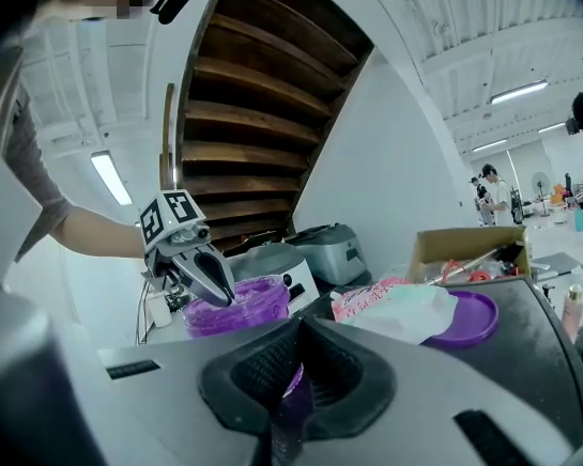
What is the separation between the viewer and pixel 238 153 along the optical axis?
3.875 ft

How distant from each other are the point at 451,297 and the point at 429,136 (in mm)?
1261

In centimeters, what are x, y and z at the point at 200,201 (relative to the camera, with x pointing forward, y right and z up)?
(133.5, -80.4, 28.0)

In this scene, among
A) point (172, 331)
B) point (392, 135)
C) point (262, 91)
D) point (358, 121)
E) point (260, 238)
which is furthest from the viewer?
point (172, 331)

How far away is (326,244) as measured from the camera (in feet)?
3.559

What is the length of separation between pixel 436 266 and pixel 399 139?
38.12 inches

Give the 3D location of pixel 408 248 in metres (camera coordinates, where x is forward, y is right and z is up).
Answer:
(1.089, 0.923, -0.118)

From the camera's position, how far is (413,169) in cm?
96.5

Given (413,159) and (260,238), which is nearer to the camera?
(260,238)

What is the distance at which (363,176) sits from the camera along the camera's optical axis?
1257mm

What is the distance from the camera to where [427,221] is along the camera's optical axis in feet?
3.148

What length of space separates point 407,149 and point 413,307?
1272mm

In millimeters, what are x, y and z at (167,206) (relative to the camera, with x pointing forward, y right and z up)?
(200, -176, 38)

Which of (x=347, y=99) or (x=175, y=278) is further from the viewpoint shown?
(x=347, y=99)

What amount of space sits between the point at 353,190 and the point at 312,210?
1.722ft

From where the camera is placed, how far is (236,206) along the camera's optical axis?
62.71 inches

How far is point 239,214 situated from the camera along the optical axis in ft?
5.238

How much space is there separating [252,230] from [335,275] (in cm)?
116.7

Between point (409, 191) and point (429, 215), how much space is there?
23.4 centimetres

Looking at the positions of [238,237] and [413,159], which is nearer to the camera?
[413,159]

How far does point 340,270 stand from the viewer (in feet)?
3.495

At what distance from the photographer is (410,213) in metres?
1.044

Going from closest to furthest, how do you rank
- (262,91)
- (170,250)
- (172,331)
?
(170,250) → (262,91) → (172,331)
